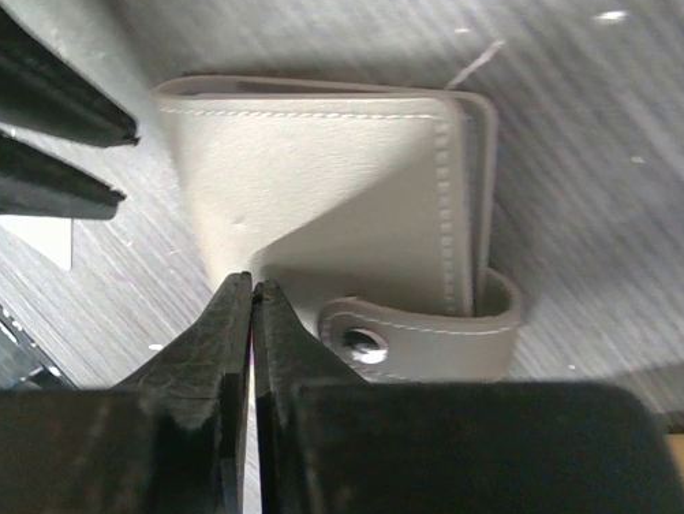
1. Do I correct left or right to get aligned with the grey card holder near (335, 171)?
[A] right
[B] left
[A] right
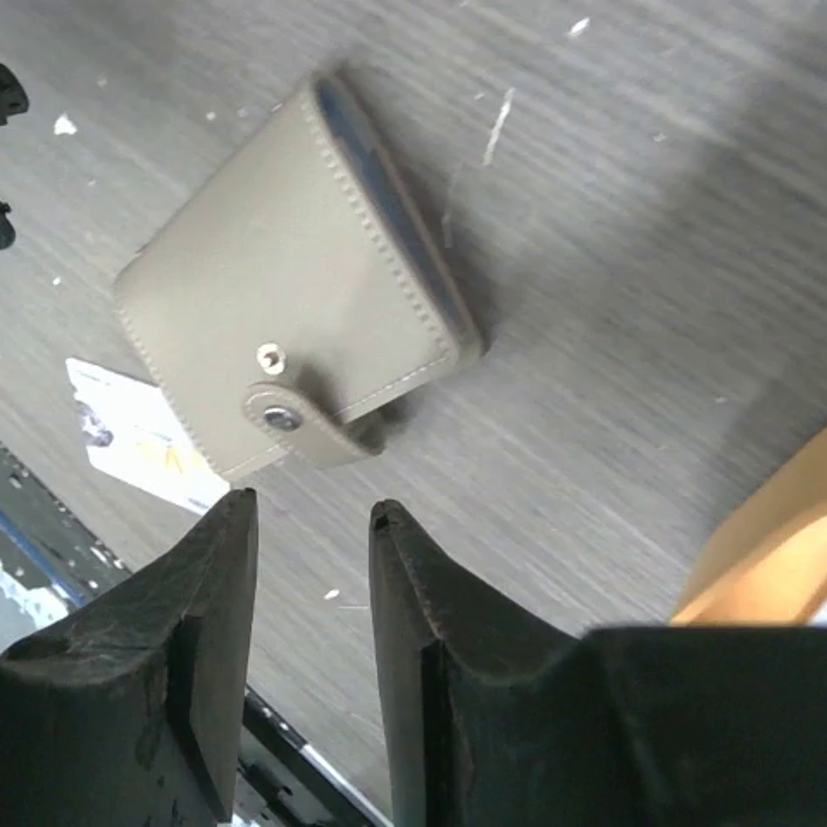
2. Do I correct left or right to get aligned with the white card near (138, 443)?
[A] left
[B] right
[A] left
